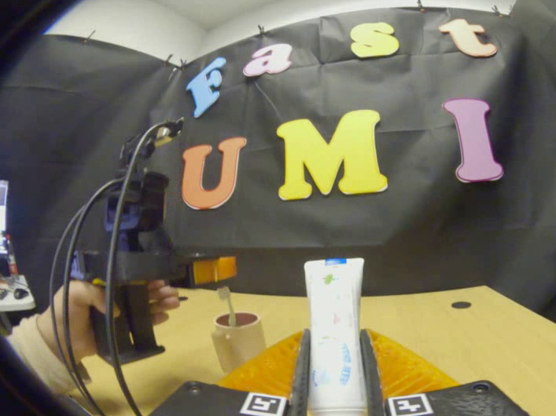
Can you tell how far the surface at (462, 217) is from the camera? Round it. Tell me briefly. About 57 cm from the camera.
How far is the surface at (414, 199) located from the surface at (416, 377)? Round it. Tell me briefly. Estimated: 68 cm.
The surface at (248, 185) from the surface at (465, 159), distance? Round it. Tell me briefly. Approximately 73 cm.
